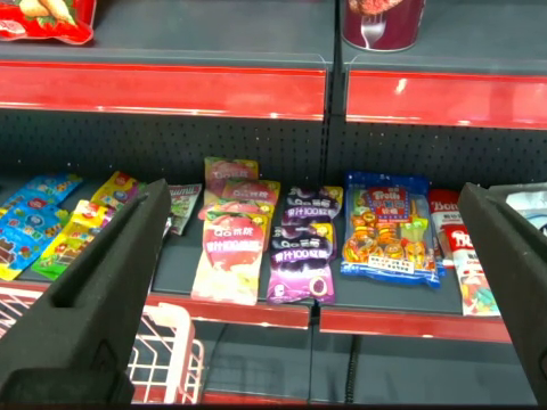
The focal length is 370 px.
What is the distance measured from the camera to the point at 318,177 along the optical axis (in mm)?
793

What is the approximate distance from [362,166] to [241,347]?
0.561 m

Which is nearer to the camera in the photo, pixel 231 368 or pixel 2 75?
pixel 2 75

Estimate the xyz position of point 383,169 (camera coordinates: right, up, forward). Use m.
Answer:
(0.224, 0.073, 0.761)

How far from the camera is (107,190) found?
81.0cm

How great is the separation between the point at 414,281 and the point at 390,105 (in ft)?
1.225

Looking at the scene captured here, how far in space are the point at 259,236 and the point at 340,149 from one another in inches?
9.42

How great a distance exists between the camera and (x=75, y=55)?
376 mm

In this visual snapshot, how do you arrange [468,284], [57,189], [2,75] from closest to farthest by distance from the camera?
[2,75], [468,284], [57,189]

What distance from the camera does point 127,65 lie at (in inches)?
14.39

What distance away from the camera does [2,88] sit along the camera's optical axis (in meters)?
0.405

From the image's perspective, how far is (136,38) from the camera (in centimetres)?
38.5

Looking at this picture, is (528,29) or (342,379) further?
(342,379)

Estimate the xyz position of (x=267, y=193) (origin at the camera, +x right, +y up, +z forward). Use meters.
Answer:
(-0.012, 0.023, 0.758)

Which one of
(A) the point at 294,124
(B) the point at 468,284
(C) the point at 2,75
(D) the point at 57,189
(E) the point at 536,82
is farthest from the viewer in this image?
(D) the point at 57,189

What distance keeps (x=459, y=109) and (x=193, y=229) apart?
0.524m

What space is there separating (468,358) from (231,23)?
3.165ft

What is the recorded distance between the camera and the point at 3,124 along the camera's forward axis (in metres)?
0.813

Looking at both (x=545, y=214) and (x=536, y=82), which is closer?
(x=536, y=82)

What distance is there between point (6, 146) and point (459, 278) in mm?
961

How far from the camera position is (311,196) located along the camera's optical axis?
0.749 metres

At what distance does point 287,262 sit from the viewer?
25.50 inches

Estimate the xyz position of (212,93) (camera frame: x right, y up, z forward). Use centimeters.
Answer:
(-5.8, 10.6, 36.4)
